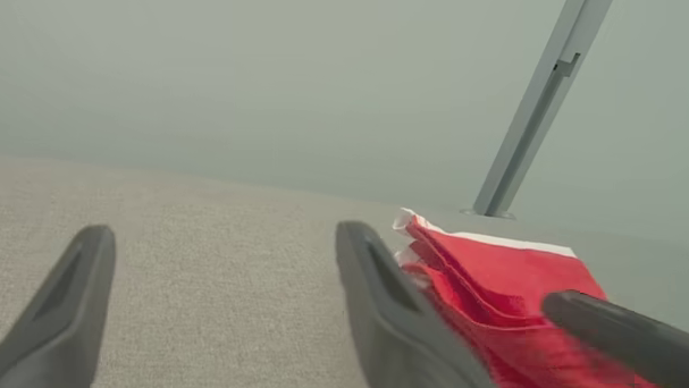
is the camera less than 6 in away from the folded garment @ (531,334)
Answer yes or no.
No.
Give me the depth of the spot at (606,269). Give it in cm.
Roughly 51.8 cm.
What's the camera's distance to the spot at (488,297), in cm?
Roughly 25.6 cm.
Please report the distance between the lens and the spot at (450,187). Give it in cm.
Roughly 89.5 cm.
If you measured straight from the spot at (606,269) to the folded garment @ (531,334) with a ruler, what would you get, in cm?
Roughly 32.2 cm.
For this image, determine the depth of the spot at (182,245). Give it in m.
Roughly 0.346 m.
